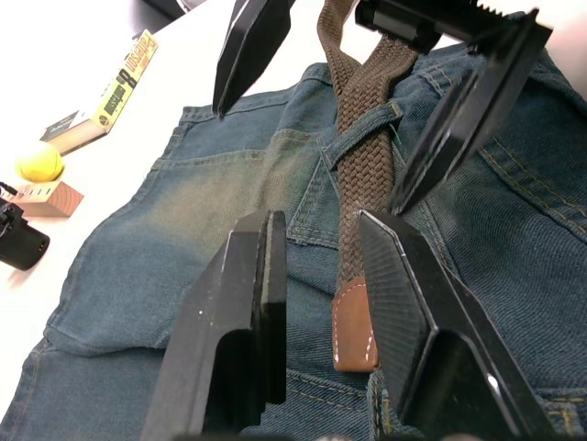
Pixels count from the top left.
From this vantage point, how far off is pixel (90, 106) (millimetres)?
about 556 mm
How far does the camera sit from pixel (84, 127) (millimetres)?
about 538 mm
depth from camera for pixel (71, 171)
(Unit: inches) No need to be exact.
about 21 in
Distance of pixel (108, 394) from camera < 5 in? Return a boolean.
false
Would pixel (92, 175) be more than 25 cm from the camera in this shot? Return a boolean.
true
